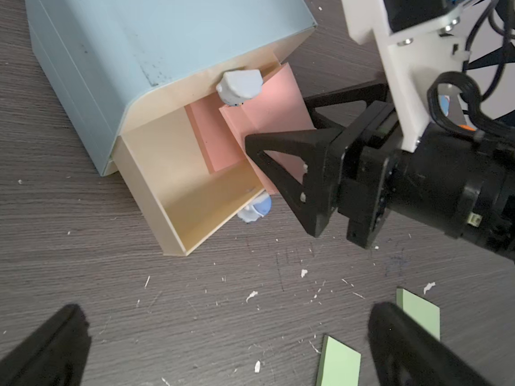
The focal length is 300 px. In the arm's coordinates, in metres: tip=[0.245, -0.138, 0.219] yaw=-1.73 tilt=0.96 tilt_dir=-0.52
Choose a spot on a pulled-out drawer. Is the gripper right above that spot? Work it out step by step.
Pulled-out drawer: pixel (185, 195)
Where the gripper would land: (118, 301)
Offset right in the image ~ 0.035 m
Offset up in the image ~ 0.078 m
Image right, in the arm's axes = (cos(yaw), sin(yaw)) = (cos(-1.73), sin(-1.73)) = (-0.159, -0.987)
Image up, in the arm's axes = (-sin(yaw), cos(yaw)) = (0.987, -0.159)
Move = offset right * image right + offset up * image up = 0.035 * (-0.159, -0.987) + 0.078 * (0.987, -0.159) = (0.071, -0.047) m
Target = tip + move = (0.245, -0.138) + (0.071, -0.047) = (0.316, -0.185) m
Distance to move = sqrt(0.071**2 + (-0.047)**2) = 0.085 m
Lined up (within 0.02 m)? 0.085 >= 0.02, so no
